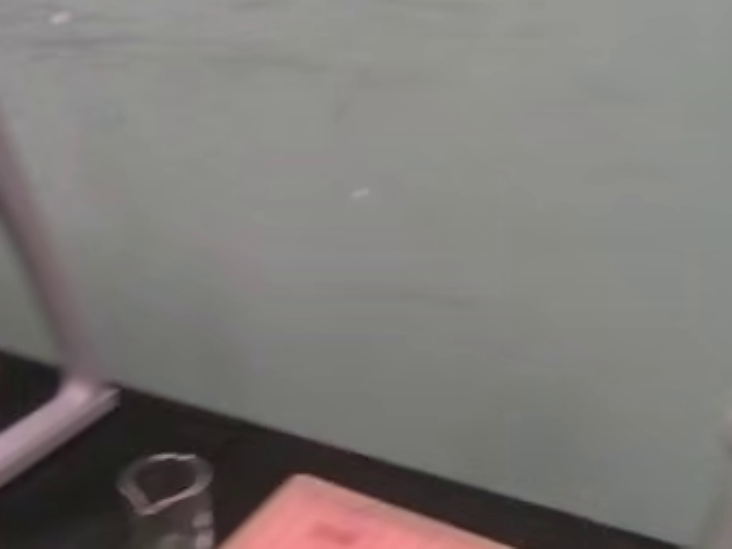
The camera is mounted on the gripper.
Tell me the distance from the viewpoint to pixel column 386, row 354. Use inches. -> 30.7
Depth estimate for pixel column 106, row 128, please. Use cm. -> 82.1
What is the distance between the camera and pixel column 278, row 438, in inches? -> 19.7
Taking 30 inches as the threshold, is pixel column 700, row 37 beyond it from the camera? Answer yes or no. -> No.
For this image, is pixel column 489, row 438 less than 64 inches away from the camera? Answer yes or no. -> Yes.
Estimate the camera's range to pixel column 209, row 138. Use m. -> 0.774
